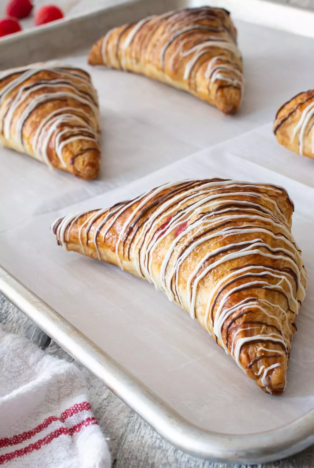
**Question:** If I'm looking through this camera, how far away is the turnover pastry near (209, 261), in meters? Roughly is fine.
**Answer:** 0.40 m

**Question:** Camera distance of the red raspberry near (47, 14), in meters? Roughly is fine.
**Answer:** 0.71 m

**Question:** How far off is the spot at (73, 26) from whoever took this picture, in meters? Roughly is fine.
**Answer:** 0.65 m

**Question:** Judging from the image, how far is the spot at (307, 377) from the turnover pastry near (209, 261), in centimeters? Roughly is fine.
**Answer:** 7 cm

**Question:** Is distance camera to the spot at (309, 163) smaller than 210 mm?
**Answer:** No

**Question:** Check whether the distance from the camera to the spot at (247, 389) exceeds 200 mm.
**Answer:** Yes

